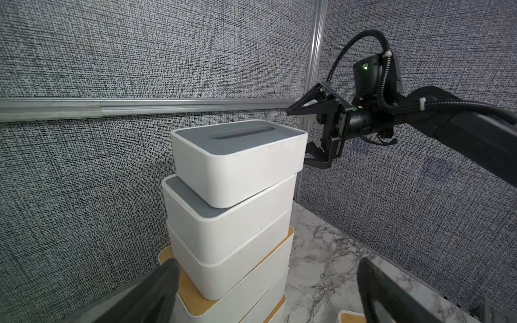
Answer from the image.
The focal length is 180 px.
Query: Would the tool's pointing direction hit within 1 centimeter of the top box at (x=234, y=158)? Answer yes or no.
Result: no
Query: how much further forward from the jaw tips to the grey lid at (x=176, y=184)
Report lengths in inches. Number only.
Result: 5.6
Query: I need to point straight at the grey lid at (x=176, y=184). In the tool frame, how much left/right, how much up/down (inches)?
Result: left: 4.6 / down: 1.7
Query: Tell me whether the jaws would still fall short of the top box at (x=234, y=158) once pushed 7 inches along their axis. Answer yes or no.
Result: no
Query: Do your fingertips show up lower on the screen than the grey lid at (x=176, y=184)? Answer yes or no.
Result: yes
